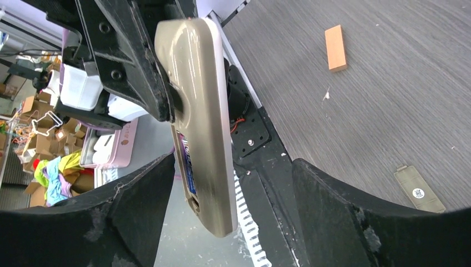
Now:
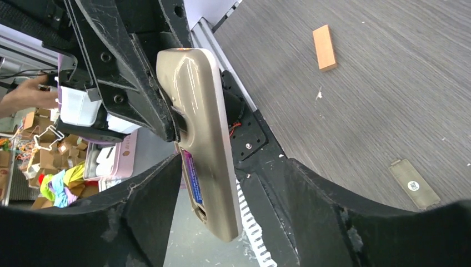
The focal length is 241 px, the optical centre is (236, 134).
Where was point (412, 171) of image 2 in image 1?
[418, 178]
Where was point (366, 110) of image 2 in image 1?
[374, 114]
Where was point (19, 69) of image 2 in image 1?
[22, 48]
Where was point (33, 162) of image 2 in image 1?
[29, 147]
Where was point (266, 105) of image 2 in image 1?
[272, 103]
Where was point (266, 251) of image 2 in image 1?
[262, 250]
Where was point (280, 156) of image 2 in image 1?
[283, 154]
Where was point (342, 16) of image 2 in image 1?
[356, 18]
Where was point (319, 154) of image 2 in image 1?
[322, 156]
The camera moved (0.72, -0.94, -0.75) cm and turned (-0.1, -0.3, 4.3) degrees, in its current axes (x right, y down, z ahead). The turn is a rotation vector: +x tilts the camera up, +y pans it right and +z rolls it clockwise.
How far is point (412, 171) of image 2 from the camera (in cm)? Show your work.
In image 1: (418, 178)
Lens distortion: small
Without the rotation = (418, 178) rotated by (0.1, 0.3, -4.3) degrees = (423, 164)
Shift in x = 423 − 412 = 11 px
Pixels from centre = 423 − 236 = 187 px
Depth = (focal length × move right − pixels from centre × move ahead) / shift = (241 × 0.72 − 187 × (-0.75)) / 11 = (173.52 − (-140.25)) / 11 = 313.77 / 11 = 28.5 cm
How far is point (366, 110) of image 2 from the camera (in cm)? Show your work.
In image 1: (374, 114)
Lens distortion: small
Without the rotation = (374, 114) rotated by (0.1, 0.3, -4.3) degrees = (374, 103)
Shift in x = 374 − 366 = 8 px, too small to triangulate
Depth by eye ≈ 33.6 cm
